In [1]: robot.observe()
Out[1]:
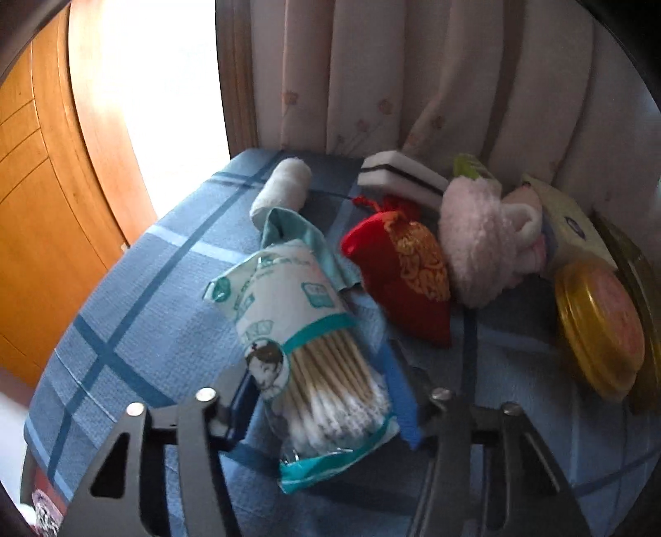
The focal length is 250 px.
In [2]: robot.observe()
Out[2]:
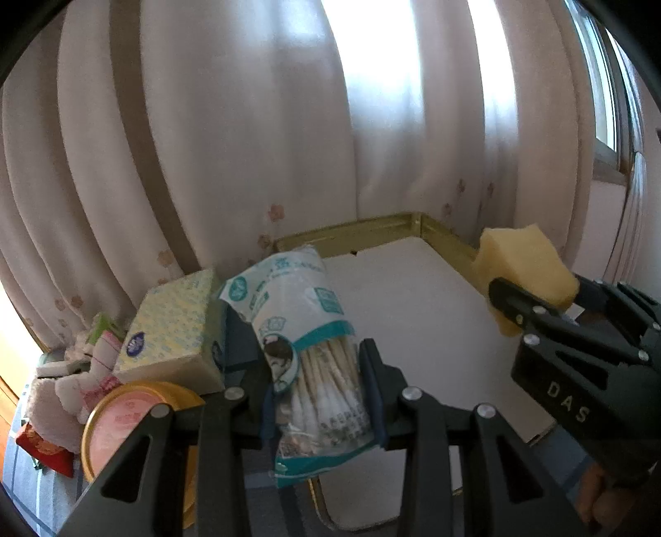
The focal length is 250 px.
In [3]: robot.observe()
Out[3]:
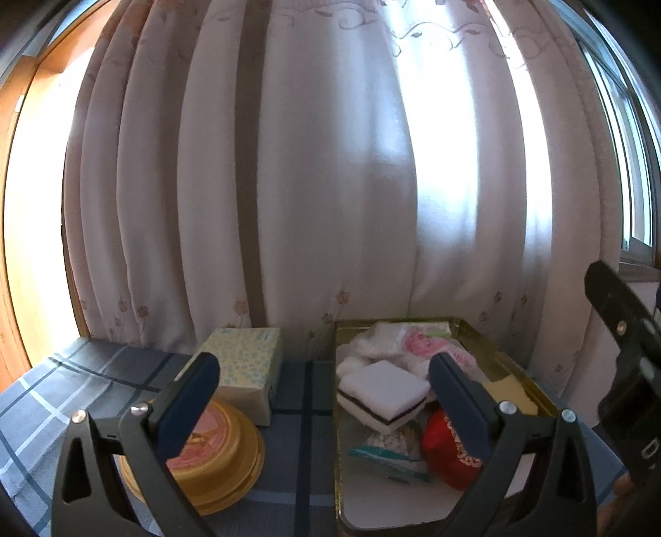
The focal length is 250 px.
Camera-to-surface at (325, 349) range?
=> Approximately 0.351 m.
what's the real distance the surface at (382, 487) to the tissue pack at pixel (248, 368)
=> Approximately 0.161 m.
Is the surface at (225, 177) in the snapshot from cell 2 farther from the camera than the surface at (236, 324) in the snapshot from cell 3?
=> No.
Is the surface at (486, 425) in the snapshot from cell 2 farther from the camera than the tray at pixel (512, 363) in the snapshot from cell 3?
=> No.
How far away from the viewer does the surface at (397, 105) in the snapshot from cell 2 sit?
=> Approximately 0.214 m.
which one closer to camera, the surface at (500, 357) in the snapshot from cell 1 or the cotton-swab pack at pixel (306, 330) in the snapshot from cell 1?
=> The cotton-swab pack at pixel (306, 330) in the snapshot from cell 1.
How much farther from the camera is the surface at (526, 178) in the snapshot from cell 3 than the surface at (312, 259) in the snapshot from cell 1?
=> 0.138 m.
